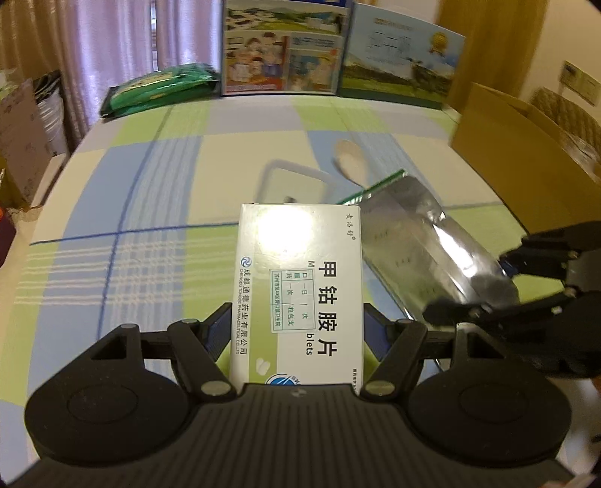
Question: The white medicine box is how far from the camera? [cm]
It may not be in the frame, in which case answer 'NOT_FOUND'.
Answer: Maybe 14.4 cm.

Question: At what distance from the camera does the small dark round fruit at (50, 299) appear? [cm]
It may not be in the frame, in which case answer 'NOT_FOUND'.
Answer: NOT_FOUND

Question: Who's farther from the camera here, pixel (186, 357) or the checked tablecloth at (150, 180)? It may not be in the frame, in which case answer 'NOT_FOUND'.
Answer: The checked tablecloth at (150, 180) is further away.

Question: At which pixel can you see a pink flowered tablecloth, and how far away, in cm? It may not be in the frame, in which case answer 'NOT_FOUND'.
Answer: NOT_FOUND

